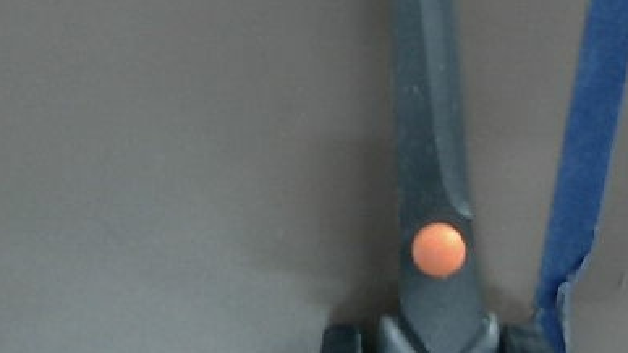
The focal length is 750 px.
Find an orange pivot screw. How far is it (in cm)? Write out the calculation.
Position in the image: (439, 246)
Edges: (438, 222), (438, 277)
Apparent span = 277 - 222 = 55 px
Real span ≈ 1.0 cm
Distance from the camera = focal length · real span / apparent span = 750 · 1.0 / 55 = 13.6 cm
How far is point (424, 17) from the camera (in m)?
0.137
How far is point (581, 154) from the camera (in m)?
0.147
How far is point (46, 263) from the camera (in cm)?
14.9
